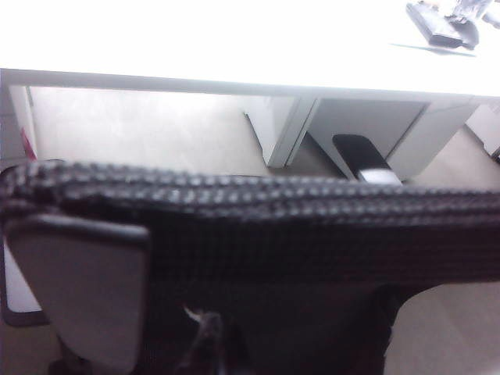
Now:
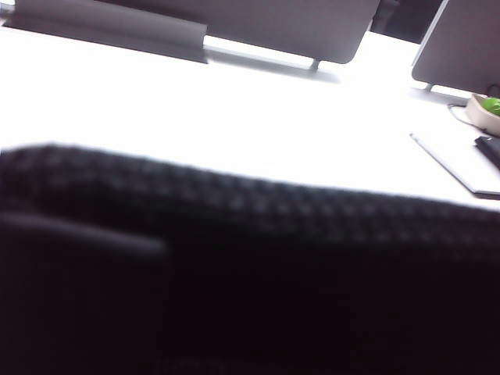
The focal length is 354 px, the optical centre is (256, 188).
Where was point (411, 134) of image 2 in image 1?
out of view
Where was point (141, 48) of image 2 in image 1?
out of view
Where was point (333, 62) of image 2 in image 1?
out of view
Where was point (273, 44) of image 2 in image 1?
out of view
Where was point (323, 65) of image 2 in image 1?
out of view
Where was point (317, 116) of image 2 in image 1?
out of view
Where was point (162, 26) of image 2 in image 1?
out of view
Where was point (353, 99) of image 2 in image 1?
out of view
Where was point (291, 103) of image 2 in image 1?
out of view
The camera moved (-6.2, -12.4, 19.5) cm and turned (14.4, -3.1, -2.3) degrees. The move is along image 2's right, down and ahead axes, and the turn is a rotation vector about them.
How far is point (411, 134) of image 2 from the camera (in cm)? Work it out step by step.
In image 1: out of view, so can't triangulate
Estimated depth ≈ 78.4 cm
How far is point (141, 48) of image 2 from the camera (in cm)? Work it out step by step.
In image 1: out of view, so can't triangulate
Estimated depth ≈ 78.9 cm
